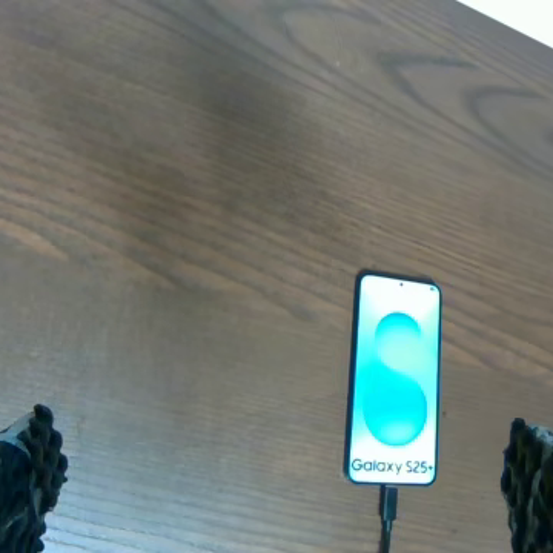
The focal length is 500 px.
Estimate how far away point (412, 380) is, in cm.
39.0
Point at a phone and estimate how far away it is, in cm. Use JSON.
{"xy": [394, 383], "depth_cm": 38.5}
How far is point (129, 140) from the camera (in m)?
0.359
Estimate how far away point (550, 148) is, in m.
0.498
